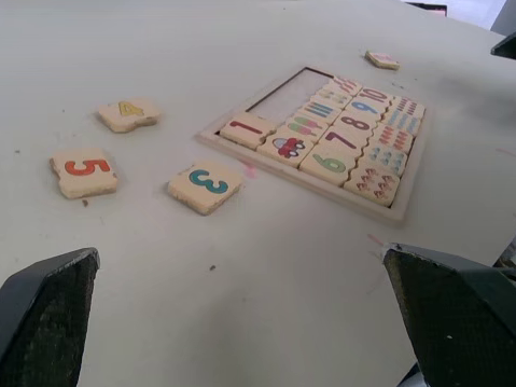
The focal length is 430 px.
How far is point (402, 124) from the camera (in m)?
0.326
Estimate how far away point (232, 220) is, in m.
0.206
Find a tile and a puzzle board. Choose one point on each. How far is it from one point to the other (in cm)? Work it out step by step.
Tile: pixel (208, 183), depth ≈ 22.1 cm
Puzzle board: pixel (347, 140), depth ≈ 28.8 cm
Difference across the image ≈ 10.2 cm
Depth difference = 28.8 − 22.1 = 6.7 cm
Distance = √(difference across the image² + depth difference²) = √(10.2² + 6.7²) = 12.2 cm
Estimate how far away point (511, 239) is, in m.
0.237
